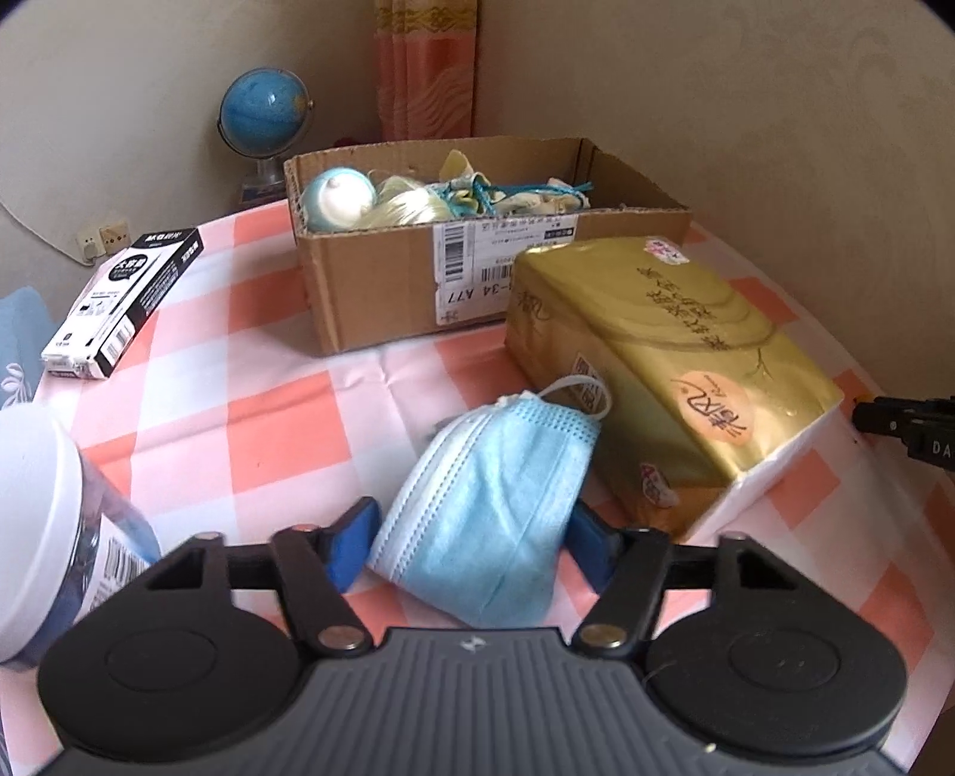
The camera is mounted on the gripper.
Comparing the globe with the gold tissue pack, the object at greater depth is the globe.
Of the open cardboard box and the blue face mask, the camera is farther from the open cardboard box.
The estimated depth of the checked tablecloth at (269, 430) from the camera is 18.8cm.
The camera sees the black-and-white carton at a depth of 22.1cm.
